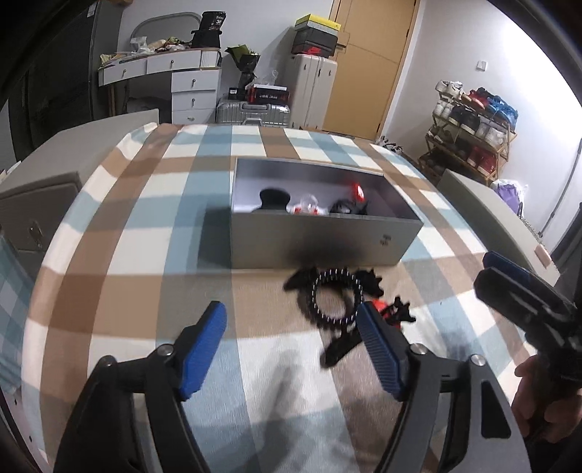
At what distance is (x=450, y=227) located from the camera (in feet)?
1.111

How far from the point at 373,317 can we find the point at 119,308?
0.188 m

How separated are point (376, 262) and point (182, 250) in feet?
0.646

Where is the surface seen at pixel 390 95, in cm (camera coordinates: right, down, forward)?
(107.9, -167.7, 184.8)

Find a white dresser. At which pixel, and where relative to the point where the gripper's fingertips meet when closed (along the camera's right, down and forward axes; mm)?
(190, 88), offset (-706, -1149, 1009)

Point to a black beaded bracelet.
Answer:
[339,272]

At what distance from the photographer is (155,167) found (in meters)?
0.299

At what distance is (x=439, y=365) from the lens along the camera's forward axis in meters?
0.060

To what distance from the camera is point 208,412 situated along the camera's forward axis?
109 mm

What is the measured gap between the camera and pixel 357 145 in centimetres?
53.9

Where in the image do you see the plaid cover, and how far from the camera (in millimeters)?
(146, 254), 185 millimeters

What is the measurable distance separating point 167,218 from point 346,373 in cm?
23.5

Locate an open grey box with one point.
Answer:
(319, 233)

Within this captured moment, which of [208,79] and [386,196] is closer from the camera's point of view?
[386,196]

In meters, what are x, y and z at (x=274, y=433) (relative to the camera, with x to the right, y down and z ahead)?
(-0.011, 0.119, 0.108)

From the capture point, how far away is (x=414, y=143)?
1.828 m

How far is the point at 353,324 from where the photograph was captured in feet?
0.577

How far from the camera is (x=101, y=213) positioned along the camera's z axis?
0.683 feet

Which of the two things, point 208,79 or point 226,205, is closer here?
point 226,205

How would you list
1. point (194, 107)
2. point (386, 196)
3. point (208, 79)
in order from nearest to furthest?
point (386, 196), point (208, 79), point (194, 107)

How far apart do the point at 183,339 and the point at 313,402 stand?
0.104m

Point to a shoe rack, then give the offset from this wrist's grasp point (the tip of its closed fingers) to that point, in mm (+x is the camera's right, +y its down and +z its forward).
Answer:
(469,135), offset (1246, -830, 917)
